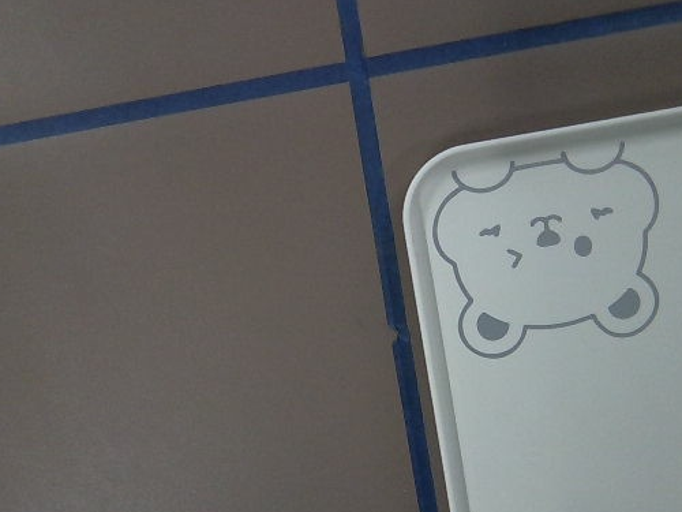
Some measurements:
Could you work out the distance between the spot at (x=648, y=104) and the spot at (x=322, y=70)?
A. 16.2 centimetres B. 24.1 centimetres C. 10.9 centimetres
A
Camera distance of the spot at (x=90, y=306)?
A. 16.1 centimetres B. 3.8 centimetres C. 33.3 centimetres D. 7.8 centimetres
C
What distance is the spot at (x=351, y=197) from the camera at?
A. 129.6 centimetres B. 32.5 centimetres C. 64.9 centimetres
B
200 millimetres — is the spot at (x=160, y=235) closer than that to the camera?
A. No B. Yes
A
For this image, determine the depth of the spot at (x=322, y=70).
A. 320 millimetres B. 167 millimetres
A
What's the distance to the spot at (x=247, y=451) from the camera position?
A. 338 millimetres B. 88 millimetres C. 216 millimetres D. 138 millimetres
A
